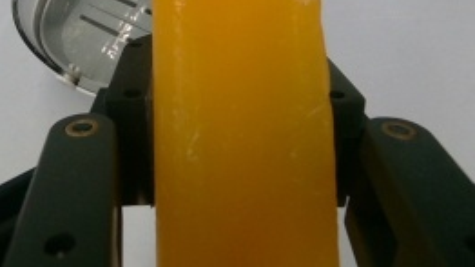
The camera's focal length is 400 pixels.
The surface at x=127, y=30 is 39 mm above the table.
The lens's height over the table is 211 mm.
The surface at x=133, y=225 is 0 mm above the table.
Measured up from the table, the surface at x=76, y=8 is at 29 mm.
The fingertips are 106 mm off the table.
